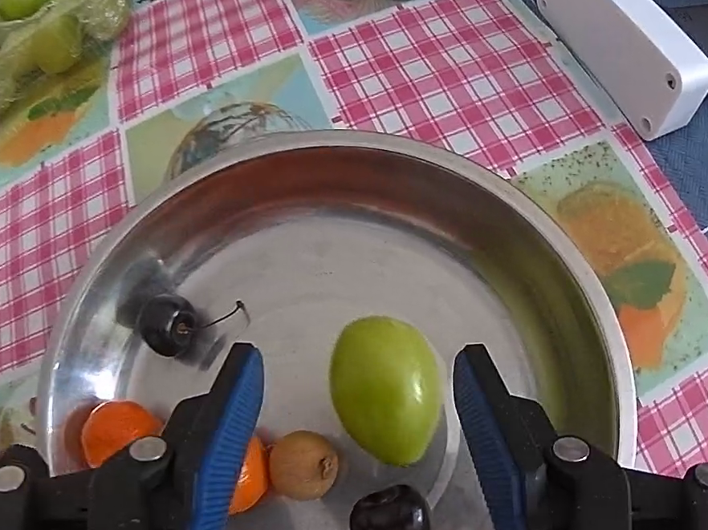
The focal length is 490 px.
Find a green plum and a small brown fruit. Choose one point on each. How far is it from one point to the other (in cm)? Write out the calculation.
Green plum: pixel (386, 398), depth ≈ 15.0 cm
Small brown fruit: pixel (303, 462), depth ≈ 15.8 cm
Difference across the image ≈ 3.9 cm
Depth difference = 15.8 − 15.0 = 0.8 cm
Distance = √(difference across the image² + depth difference²) = √(3.9² + 0.8²) = 4.0 cm
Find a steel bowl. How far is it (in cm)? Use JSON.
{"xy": [503, 223], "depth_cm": 18.4}
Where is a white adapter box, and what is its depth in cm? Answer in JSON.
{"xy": [625, 39], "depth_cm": 20.3}
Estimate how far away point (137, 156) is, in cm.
26.0
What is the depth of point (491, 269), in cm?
19.3
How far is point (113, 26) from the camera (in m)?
0.30
